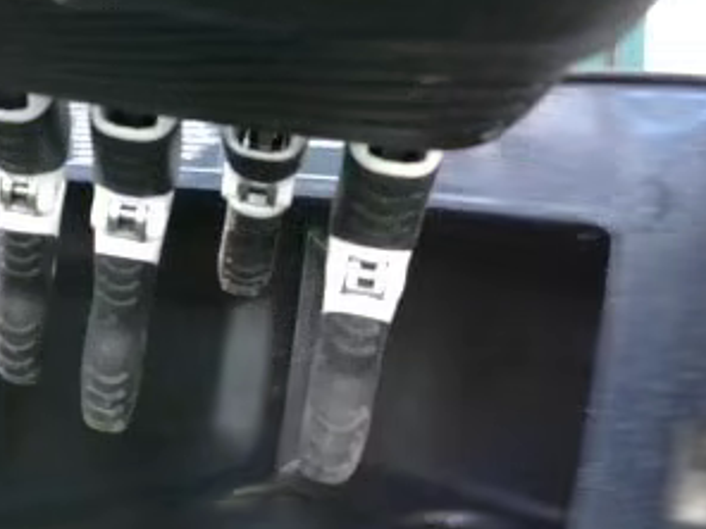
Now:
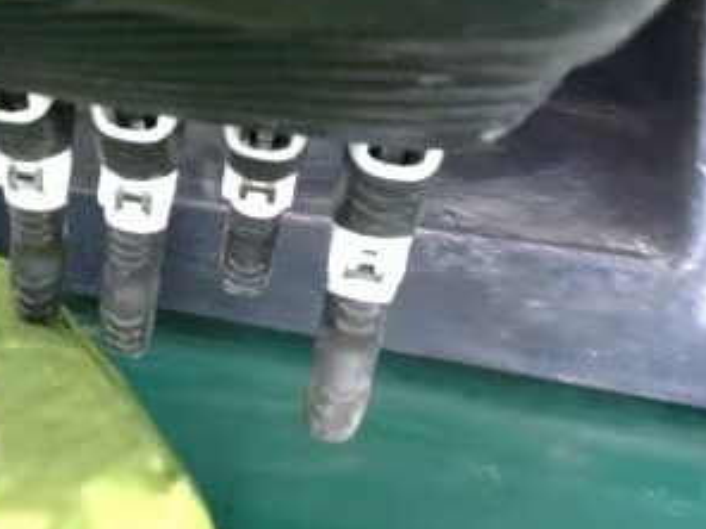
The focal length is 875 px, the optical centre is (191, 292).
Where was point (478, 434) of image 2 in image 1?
out of view
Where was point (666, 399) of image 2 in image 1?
out of view
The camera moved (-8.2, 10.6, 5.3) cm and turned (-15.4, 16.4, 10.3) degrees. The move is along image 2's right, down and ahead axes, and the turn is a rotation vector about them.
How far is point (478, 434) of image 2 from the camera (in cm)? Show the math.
Match in image 1: out of view, so can't triangulate
Depth by eye: about 21.0 cm
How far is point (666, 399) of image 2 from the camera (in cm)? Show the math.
Match in image 1: out of view, so can't triangulate
Depth by eye: about 20.5 cm
